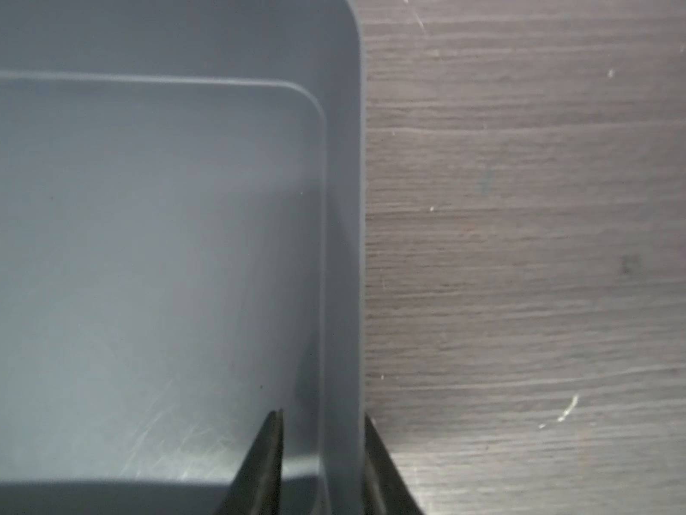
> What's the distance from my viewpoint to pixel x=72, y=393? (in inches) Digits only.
3.9
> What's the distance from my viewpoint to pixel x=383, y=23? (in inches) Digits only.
4.8
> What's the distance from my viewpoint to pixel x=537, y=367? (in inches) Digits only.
4.6
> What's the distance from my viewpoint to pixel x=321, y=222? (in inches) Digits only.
4.3
